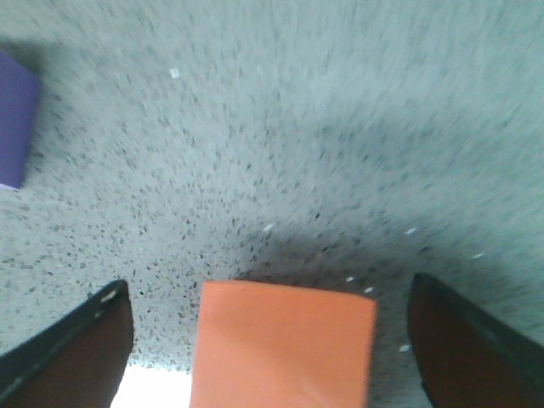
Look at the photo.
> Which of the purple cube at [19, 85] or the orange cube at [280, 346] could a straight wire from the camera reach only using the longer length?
the purple cube
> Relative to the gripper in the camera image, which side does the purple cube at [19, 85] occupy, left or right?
left
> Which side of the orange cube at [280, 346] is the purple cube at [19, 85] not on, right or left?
right
